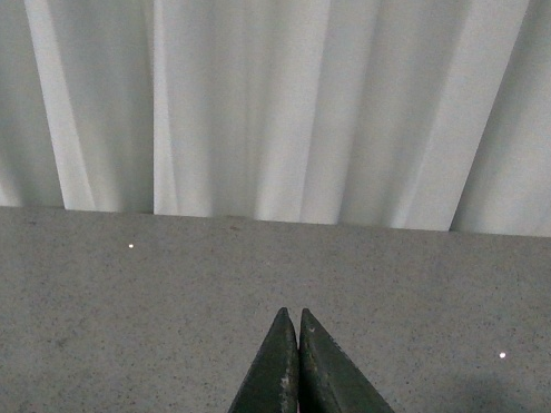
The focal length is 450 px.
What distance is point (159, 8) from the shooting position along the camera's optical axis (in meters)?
0.483

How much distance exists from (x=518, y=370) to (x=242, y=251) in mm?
332

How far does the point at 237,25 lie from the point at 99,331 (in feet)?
1.250

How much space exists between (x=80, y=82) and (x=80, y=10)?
0.268 ft

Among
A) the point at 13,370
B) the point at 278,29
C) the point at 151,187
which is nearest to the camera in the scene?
the point at 13,370

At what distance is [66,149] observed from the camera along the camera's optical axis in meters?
0.588

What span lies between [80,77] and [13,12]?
107 mm

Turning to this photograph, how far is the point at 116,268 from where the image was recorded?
532mm

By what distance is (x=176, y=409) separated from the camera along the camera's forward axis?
366 mm

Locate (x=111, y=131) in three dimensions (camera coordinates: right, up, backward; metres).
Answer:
(-0.225, 0.102, -0.603)

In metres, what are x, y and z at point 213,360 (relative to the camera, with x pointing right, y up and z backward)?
(-0.060, -0.148, -0.416)

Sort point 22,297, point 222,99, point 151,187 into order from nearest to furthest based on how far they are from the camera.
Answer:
point 22,297 < point 222,99 < point 151,187

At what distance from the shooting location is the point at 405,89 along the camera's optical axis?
1.867ft

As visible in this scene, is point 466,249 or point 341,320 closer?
point 341,320

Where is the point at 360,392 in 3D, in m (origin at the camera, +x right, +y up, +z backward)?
(0.014, -0.030, -0.072)

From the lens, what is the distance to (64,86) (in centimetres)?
52.8

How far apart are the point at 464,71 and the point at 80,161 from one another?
0.493 m

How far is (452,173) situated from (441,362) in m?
0.266

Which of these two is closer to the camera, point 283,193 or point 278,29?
point 278,29

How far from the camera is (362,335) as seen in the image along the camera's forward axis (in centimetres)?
46.1

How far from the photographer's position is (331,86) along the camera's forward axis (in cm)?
55.1

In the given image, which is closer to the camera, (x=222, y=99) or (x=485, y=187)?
(x=222, y=99)

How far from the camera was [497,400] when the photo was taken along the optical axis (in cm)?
40.2
